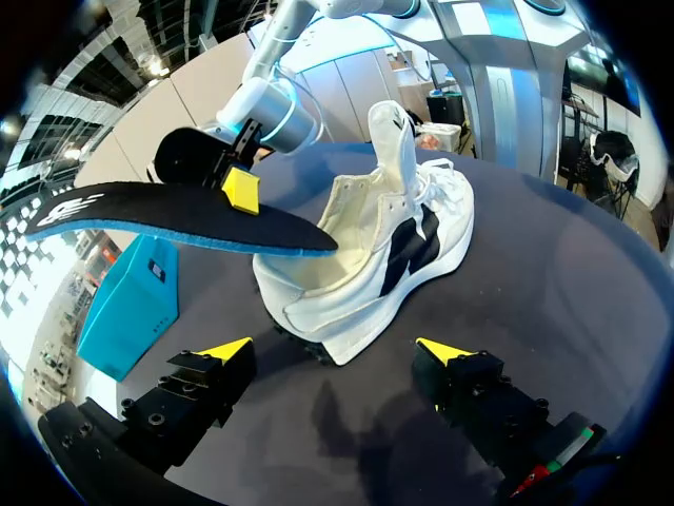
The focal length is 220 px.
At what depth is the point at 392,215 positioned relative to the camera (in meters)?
0.164

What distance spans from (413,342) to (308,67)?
2033 millimetres

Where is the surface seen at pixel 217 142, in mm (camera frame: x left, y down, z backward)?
(122, -120, -186)

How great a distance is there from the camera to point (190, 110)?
4.515 feet

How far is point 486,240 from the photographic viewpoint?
0.752 feet

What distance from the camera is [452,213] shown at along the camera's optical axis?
208mm

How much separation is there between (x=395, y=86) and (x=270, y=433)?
3.309 metres

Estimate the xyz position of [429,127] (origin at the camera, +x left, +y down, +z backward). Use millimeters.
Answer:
(-1010, -1411, -1937)

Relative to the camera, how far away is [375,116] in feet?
0.559

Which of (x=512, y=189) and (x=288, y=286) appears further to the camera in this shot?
(x=512, y=189)

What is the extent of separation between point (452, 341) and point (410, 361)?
0.043m

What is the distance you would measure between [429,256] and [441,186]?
7.4cm

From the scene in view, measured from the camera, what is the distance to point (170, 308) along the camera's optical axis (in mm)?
342

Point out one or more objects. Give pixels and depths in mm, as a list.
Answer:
- shoe [369,254]: 162 mm

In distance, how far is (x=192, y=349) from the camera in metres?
0.279

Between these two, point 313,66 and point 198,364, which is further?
point 313,66

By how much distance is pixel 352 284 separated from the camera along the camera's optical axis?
0.159 meters

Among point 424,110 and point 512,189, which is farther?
point 424,110
